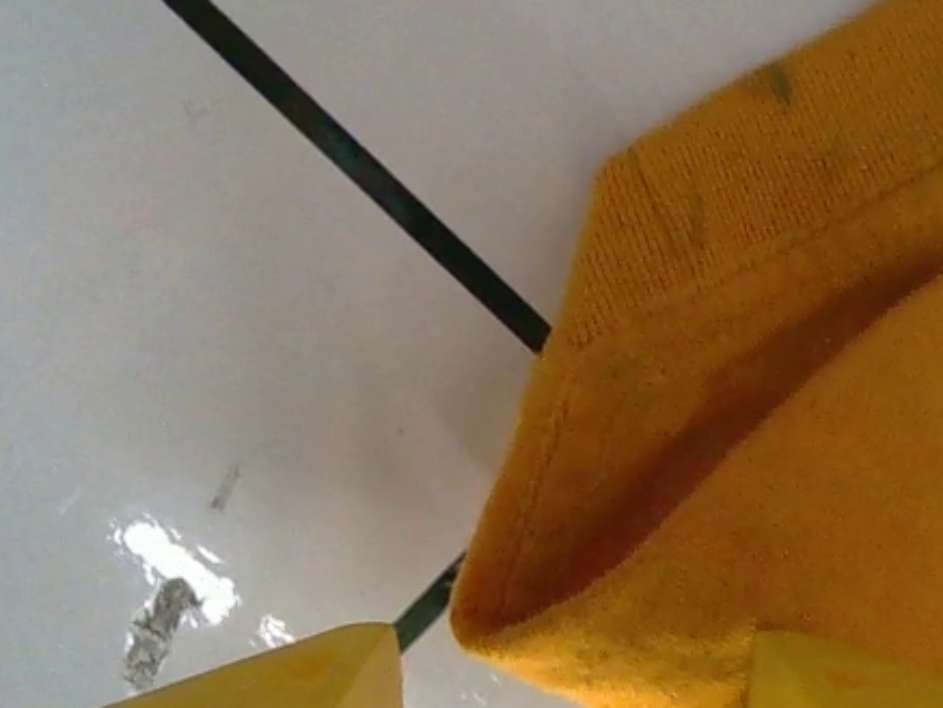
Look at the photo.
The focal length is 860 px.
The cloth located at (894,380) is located 1.9 inches from the end effector's fingertips.
